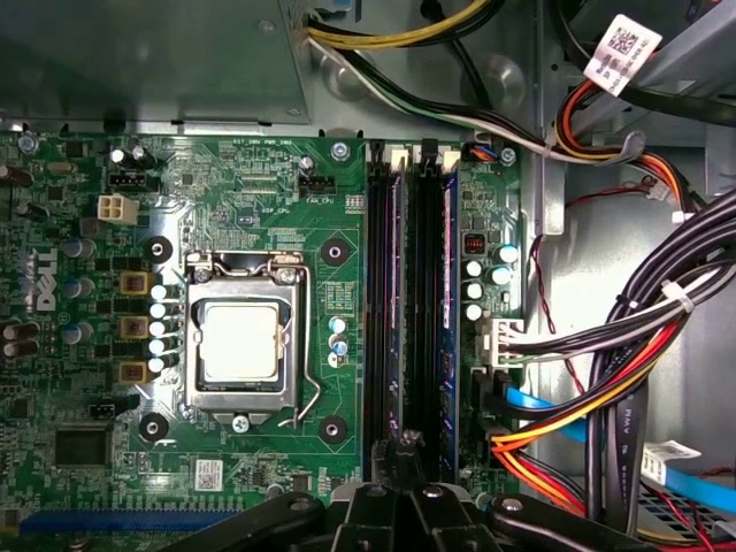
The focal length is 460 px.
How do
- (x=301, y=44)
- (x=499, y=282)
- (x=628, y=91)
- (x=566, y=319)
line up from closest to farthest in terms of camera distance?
(x=628, y=91) → (x=301, y=44) → (x=499, y=282) → (x=566, y=319)

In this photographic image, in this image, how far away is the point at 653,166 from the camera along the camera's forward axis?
0.569ft

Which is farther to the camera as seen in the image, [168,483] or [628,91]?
[168,483]

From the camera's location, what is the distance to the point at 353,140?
0.647 feet

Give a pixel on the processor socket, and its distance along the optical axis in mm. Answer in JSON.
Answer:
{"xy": [242, 340], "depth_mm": 187}

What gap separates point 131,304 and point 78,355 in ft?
0.103

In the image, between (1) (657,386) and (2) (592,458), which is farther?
(1) (657,386)

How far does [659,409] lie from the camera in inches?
8.47

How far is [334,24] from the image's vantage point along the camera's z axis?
21.0 centimetres

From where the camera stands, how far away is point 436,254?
0.186 metres

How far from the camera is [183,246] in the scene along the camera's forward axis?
7.62 inches

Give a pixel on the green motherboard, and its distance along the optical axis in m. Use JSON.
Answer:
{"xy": [266, 174], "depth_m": 0.196}

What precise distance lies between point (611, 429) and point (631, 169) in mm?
131

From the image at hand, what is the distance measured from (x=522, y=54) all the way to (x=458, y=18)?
0.222 ft

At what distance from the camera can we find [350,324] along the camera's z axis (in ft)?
0.638

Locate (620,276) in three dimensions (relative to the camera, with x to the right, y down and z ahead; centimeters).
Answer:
(12.1, -0.3, 21.6)

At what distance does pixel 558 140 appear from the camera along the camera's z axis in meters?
0.180

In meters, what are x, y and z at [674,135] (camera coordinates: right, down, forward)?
(0.133, -0.064, 0.195)

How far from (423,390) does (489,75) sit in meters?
0.146
